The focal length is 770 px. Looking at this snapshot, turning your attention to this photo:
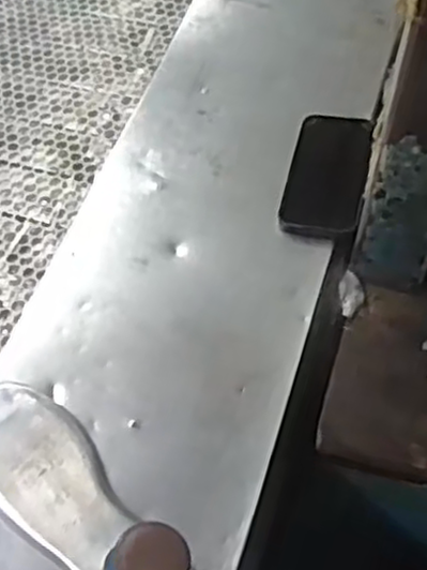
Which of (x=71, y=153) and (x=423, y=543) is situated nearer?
(x=423, y=543)

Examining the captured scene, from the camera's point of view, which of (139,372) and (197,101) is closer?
(139,372)

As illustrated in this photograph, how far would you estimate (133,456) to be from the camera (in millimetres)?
596

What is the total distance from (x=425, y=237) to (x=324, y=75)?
10.04 inches

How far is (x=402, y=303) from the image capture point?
0.71 meters

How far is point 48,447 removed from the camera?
583mm

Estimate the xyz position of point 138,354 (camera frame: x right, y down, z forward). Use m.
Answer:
(-0.064, 0.059, 0.650)

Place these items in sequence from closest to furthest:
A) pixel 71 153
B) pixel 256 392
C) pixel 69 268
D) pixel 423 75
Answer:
pixel 423 75 → pixel 256 392 → pixel 69 268 → pixel 71 153

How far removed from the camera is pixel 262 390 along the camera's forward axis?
2.058ft

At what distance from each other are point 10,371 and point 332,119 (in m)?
0.41

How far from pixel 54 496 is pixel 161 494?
81mm

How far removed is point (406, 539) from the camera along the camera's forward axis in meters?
0.69

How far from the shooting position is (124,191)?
0.76 m

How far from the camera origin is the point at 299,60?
0.84 metres

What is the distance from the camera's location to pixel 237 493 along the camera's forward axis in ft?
1.89

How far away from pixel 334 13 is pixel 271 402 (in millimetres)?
478

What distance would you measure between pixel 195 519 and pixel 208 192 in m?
0.33

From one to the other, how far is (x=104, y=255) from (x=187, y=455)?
212 millimetres

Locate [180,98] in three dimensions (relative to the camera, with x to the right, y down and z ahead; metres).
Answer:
(-0.036, -0.200, 0.833)

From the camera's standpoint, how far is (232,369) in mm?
640

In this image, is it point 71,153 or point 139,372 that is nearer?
point 139,372

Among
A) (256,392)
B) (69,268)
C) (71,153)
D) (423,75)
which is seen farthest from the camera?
(71,153)

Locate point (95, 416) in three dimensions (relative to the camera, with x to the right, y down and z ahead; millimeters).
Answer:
(-95, 106, 612)
